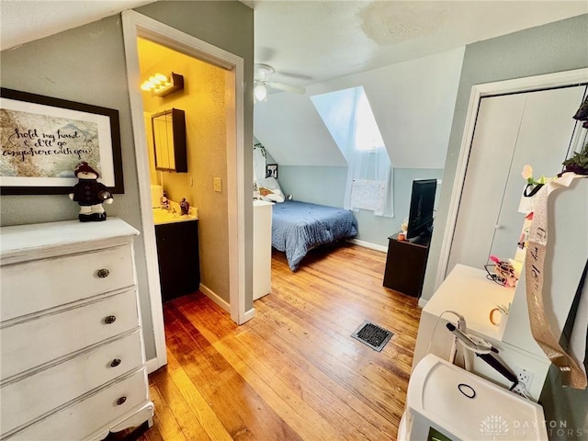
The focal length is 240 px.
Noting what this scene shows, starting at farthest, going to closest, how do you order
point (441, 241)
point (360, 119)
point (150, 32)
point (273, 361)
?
1. point (360, 119)
2. point (441, 241)
3. point (273, 361)
4. point (150, 32)

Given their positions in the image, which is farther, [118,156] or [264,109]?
[264,109]

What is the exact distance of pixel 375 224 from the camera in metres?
4.13

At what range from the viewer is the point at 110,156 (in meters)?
1.21

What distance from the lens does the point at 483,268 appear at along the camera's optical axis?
219 centimetres

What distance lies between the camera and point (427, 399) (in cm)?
88

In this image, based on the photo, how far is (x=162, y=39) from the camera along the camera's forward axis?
1317 millimetres

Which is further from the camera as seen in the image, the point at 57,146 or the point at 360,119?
the point at 360,119

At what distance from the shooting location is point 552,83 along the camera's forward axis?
66.2 inches

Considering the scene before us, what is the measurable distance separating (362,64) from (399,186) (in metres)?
1.96

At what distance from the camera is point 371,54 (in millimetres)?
2277

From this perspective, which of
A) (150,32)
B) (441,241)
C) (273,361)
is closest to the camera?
(150,32)

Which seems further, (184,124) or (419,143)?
(419,143)

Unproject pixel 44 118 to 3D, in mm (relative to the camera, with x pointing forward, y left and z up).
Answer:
(1014, 1074, 437)

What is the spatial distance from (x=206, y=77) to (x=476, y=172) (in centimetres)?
251

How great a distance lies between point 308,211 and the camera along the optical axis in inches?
157

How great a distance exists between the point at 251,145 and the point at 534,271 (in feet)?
5.73

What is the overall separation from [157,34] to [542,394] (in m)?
2.66

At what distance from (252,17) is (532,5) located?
1789mm

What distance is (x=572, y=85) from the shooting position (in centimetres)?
166

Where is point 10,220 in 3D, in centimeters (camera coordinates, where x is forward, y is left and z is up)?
(99, 119, 0)

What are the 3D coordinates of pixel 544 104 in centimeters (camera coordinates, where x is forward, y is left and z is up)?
(178, -189, 88)

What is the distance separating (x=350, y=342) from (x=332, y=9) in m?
2.47
